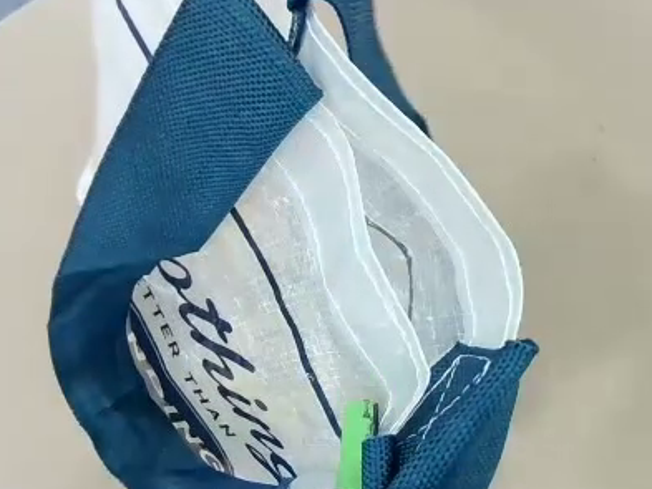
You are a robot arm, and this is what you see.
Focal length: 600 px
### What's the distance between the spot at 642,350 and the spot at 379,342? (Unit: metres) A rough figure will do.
0.39

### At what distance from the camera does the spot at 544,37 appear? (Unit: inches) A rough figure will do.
17

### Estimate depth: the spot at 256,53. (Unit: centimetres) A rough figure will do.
11

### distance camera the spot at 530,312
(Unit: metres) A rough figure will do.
0.41

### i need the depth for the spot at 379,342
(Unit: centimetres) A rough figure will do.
13

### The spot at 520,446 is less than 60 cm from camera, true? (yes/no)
Yes.

